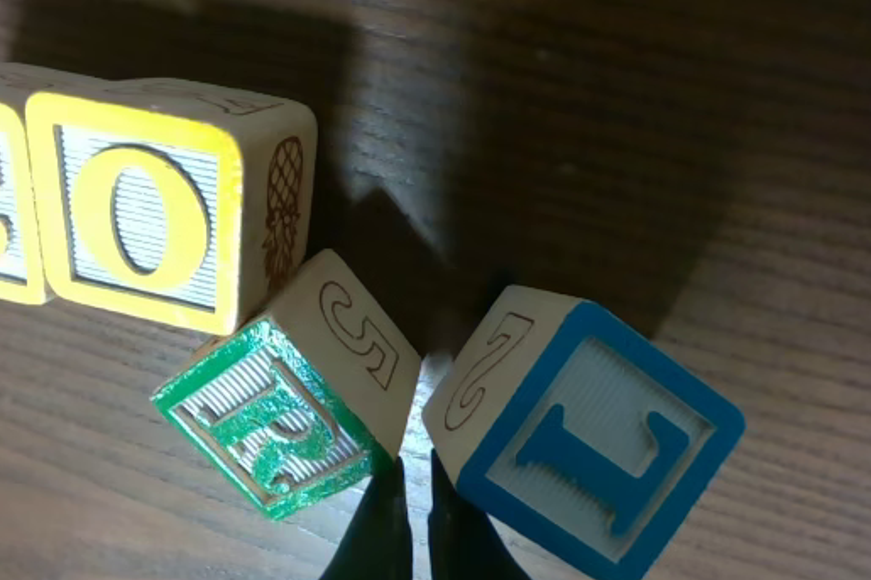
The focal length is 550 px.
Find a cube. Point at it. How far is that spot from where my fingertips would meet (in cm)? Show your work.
Where the fingertips would meet: pixel (399, 500), depth ≈ 9.5 cm
Cube: pixel (584, 435), depth ≈ 7.5 cm
Ahead = object depth - fingertip depth = 7.5 - 9.5 = -2.0 cm
Right of the fingertips ≈ 2.5 cm
Down from the fingertips ≈ -1.6 cm
Straight-line distance = √(ahead² + right² + down²) = √((-2.0)² + 2.5² + (-1.6)²) = 3.6 cm
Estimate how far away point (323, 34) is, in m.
0.088
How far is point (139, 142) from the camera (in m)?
0.069
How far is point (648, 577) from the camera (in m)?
0.121
